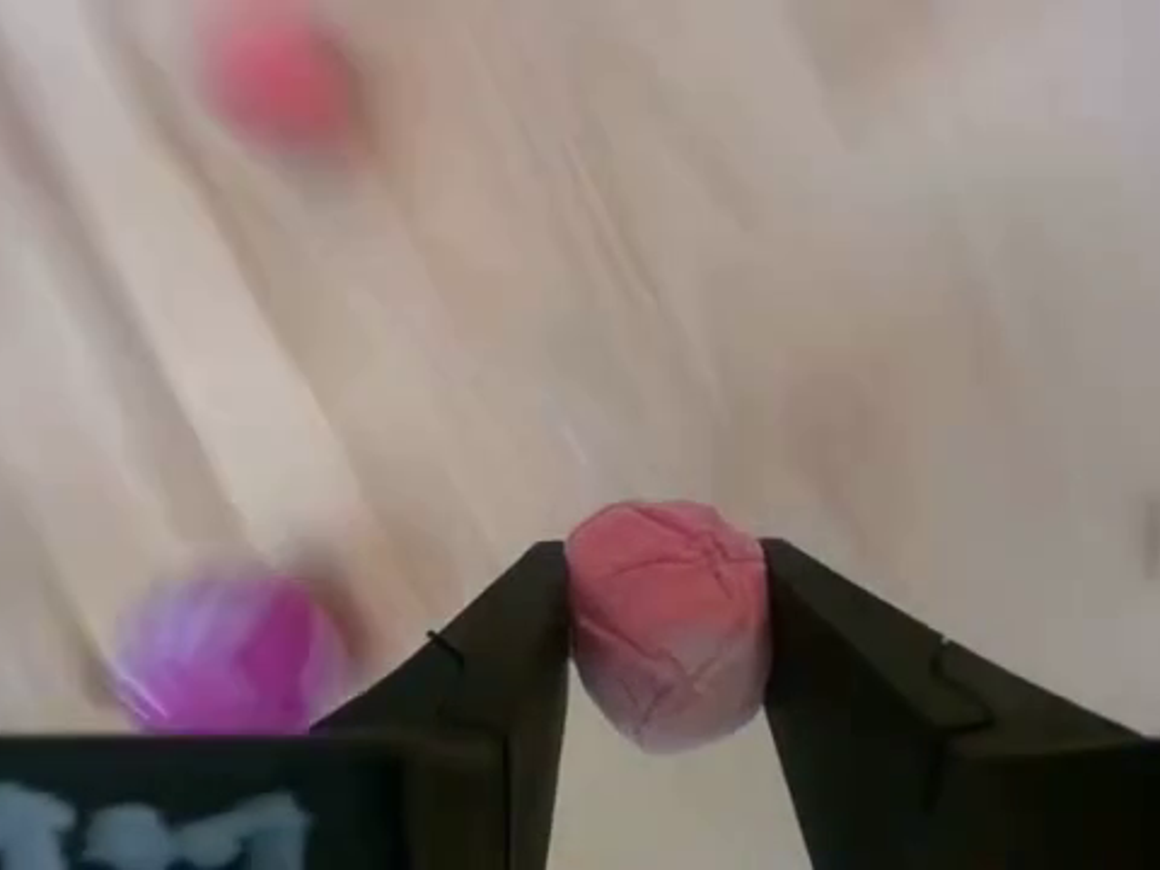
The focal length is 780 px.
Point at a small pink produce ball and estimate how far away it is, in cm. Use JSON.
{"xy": [668, 571], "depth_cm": 9.9}
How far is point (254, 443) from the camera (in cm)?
21.5
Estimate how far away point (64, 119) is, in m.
0.221
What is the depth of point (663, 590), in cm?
9.7
